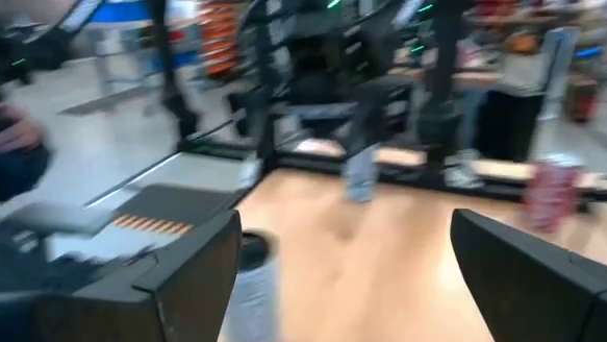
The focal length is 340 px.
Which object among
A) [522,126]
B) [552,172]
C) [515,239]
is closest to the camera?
[515,239]

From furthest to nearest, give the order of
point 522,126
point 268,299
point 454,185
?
point 522,126 → point 454,185 → point 268,299

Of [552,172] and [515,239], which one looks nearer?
[515,239]

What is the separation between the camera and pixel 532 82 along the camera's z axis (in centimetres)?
346.0

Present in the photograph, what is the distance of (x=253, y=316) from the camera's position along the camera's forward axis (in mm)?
286

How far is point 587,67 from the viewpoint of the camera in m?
4.043

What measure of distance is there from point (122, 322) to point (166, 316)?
0.49 inches

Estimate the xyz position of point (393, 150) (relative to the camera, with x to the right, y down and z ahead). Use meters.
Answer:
(0.232, -0.052, 0.862)

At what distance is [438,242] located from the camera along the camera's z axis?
0.532 meters

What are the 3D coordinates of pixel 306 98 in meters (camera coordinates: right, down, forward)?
(0.003, -0.071, 0.331)

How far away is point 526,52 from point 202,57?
167.18 inches

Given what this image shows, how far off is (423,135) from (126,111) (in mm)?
4305

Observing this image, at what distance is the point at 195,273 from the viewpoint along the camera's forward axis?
2.87 inches

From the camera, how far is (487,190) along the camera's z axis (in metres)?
0.641

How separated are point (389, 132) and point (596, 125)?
13.939 ft

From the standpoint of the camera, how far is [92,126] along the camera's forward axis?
3.708 meters

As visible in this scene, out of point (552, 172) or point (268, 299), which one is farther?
point (552, 172)

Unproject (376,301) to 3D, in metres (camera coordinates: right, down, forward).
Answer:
(0.094, 0.168, 0.431)

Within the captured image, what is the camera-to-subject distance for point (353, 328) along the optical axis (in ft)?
1.297

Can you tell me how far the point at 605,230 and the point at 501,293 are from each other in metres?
0.650

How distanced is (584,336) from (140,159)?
3.176 m

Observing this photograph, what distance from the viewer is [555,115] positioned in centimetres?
361.0

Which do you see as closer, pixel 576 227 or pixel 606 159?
pixel 576 227
